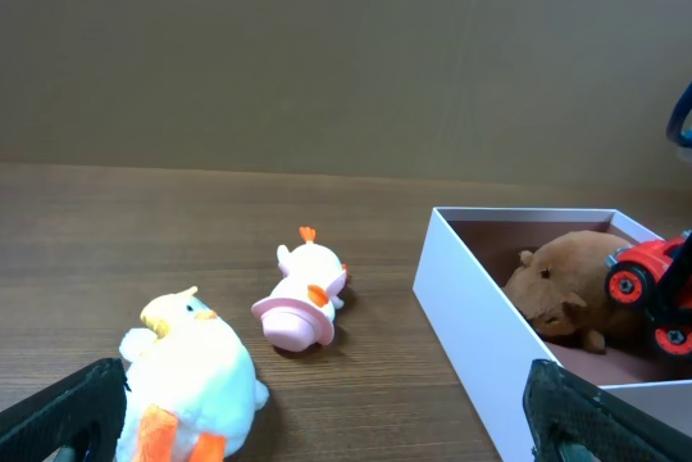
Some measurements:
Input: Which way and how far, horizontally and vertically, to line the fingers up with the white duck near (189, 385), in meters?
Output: left 0.070, then down 0.090
